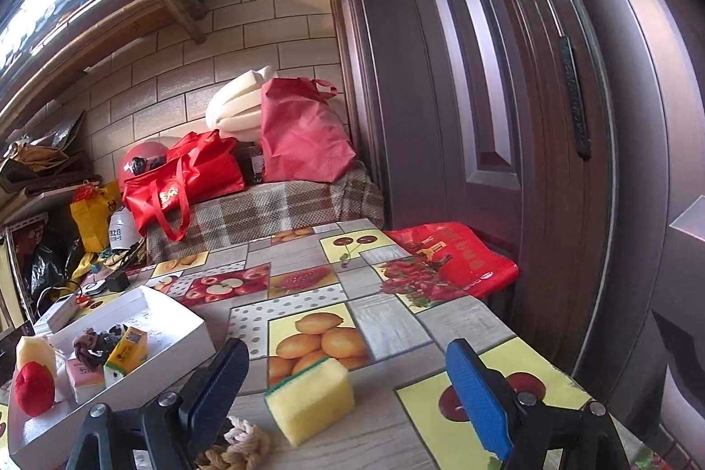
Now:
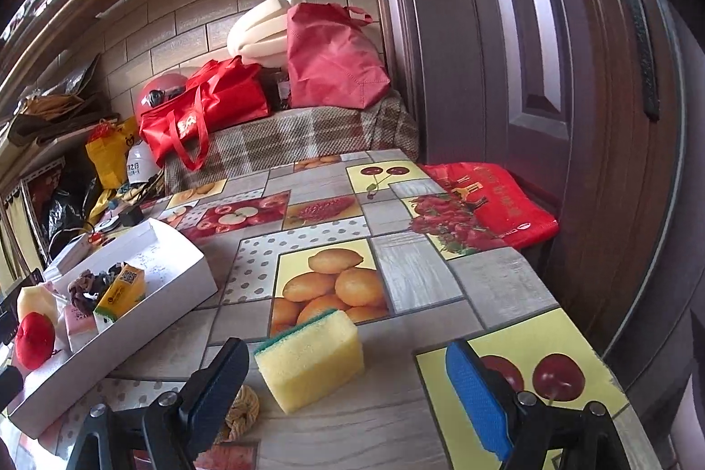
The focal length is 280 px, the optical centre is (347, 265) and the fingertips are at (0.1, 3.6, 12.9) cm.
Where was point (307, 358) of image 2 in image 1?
[309, 396]
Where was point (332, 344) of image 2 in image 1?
[329, 384]
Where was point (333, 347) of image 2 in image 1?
[330, 386]
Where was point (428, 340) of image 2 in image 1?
[405, 378]
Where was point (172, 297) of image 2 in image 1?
[176, 357]
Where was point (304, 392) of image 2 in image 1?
[308, 425]
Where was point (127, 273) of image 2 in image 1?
[132, 334]
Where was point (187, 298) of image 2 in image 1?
[189, 358]
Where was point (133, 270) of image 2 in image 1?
[137, 331]
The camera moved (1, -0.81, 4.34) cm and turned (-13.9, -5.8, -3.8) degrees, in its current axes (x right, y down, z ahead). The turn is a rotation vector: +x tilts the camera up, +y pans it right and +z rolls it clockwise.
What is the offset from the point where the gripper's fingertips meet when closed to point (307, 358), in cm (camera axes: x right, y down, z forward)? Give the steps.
Same point in image 1: (309, 396)
Lens distortion: too large to triangulate
Depth by eye ≈ 13.9 cm
Right of the camera ≈ -2.1 cm
Down from the camera ≈ 4.9 cm
From the fingertips = (right, down, depth) - fingertips = (-2.1, 4.9, 13.9) - (0.1, 3.6, 12.9) = (-2.2, 1.3, 1.0) cm
Is that point where the fingertips would close? maybe
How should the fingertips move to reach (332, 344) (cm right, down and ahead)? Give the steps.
Same point in image 1: (329, 384)
Lens distortion: too large to triangulate
Depth by eye ≈ 14.4 cm
Right of the camera = (x - centre x) * depth / focal length = (332 - 347) * 14.4 / 280 = -0.8 cm
Down from the camera = (y - centre y) * depth / focal length = (344 - 265) * 14.4 / 280 = 4.1 cm
From the fingertips = (right, down, depth) - fingertips = (-0.8, 4.1, 14.4) - (0.1, 3.6, 12.9) = (-0.9, 0.5, 1.5) cm
Is that point where the fingertips would close? maybe
